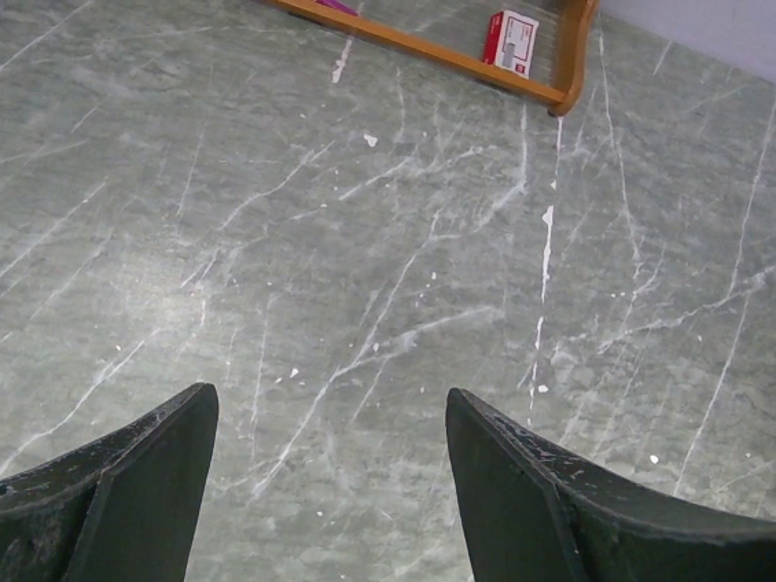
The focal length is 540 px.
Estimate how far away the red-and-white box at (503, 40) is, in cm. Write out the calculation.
Real span ~ 4.5 cm
Edges: (486, 37), (532, 47)
Span in pixels = sqrt((532 - 486)**2 + (47 - 37)**2) = 47 px
Distance = focal length * real span / span in pixels = 540 * 4.5 / 47 = 51.7 cm
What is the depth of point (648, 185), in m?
0.530
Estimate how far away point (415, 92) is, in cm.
49.9
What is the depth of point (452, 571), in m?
0.383
